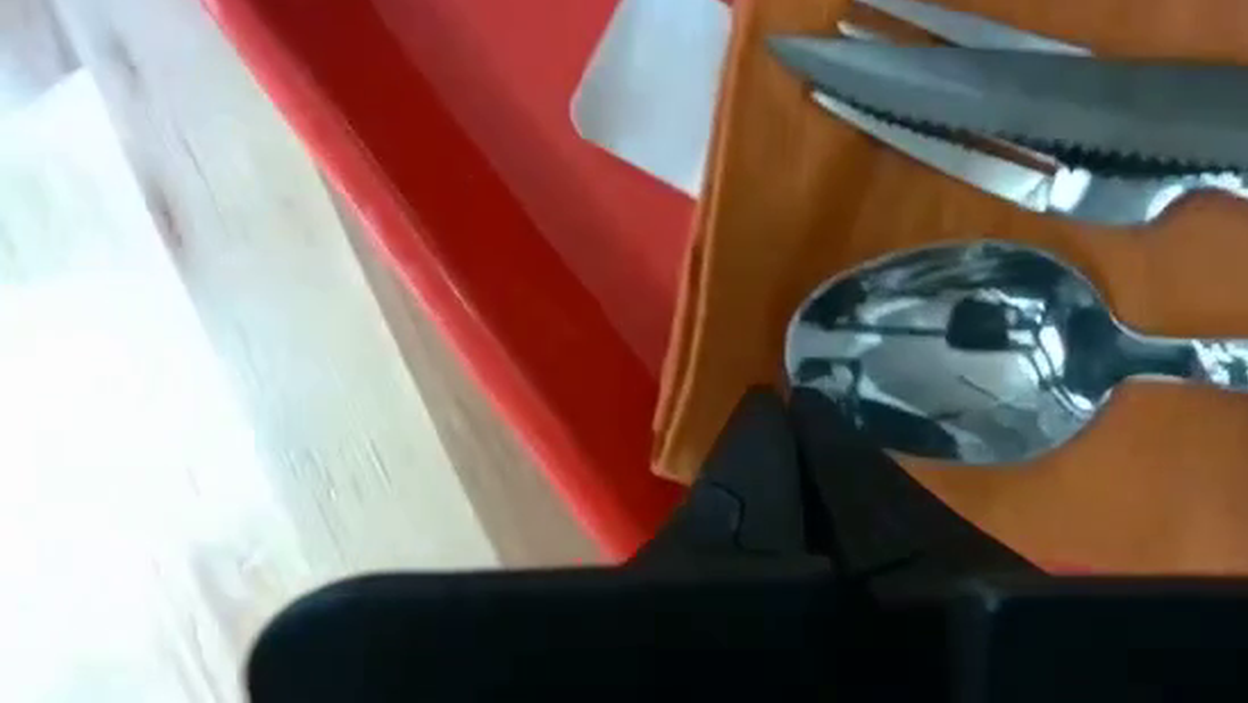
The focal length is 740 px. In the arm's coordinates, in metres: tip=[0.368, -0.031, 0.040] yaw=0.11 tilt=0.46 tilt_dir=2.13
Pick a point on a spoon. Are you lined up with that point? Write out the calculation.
Spoon: pixel (967, 349)
Going straight down, the gripper lands at: (821, 410)
Gap right in the picture ~ 0.025 m
Gap up in the picture ~ 0.011 m
Picture right, in the arm's axes = (cos(yaw), sin(yaw)) = (cos(0.11), sin(0.11)) = (0.994, 0.110)
Picture up, in the arm's axes = (-sin(yaw), cos(yaw)) = (-0.110, 0.994)
Move = gap right * picture right + gap up * picture up = 0.025 * (0.994, 0.110) + 0.011 * (-0.110, 0.994) = (0.024, 0.014) m
Target = tip + move = (0.368, -0.031) + (0.024, 0.014) = (0.392, -0.017) m
Distance to move = sqrt(0.024**2 + 0.014**2) = 0.028 m
Lined up (within 0.02 m)? 0.028 >= 0.02, so no
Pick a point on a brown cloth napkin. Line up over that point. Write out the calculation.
Brown cloth napkin: pixel (1210, 483)
Going straight down, the gripper lands at: (821, 410)
Gap right in the picture ~ 0.067 m
Gap up in the picture ~ -0.012 m
Picture right, in the arm's axes = (cos(yaw), sin(yaw)) = (cos(0.11), sin(0.11)) = (0.994, 0.110)
Picture up, in the arm's axes = (-sin(yaw), cos(yaw)) = (-0.110, 0.994)
Move = gap right * picture right + gap up * picture up = 0.067 * (0.994, 0.110) + (-0.012) * (-0.110, 0.994) = (0.068, -0.005) m
Target = tip + move = (0.368, -0.031) + (0.068, -0.005) = (0.436, -0.036) m
Distance to move = sqrt(0.068**2 + (-0.005)**2) = 0.068 m
Lined up before the move (within 0.02 m)? 0.068 >= 0.02, so no
